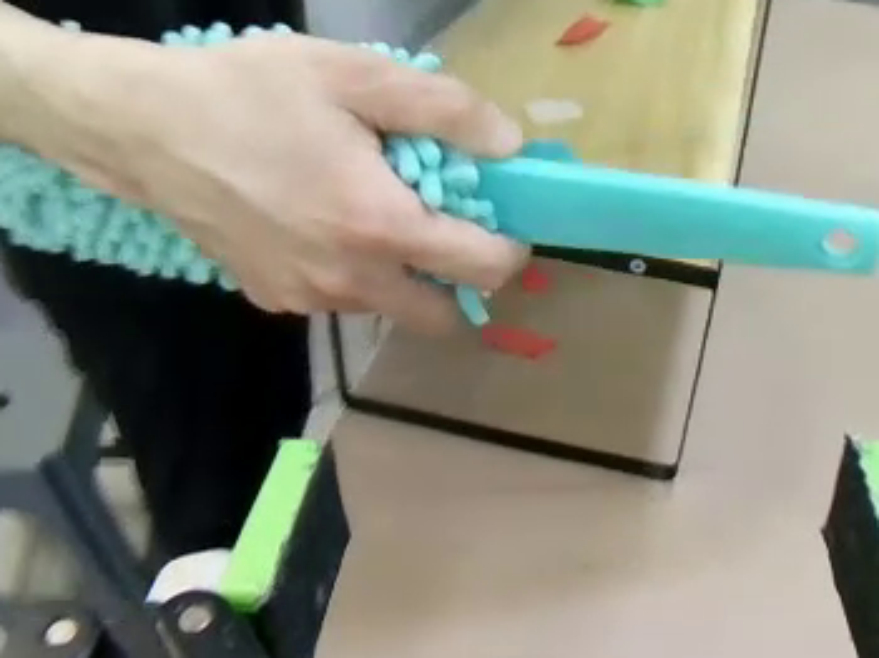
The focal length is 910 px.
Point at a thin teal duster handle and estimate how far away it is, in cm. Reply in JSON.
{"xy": [571, 204], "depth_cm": 29.4}
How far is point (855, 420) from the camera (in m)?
0.553
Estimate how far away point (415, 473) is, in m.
0.502
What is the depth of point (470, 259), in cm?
28.1
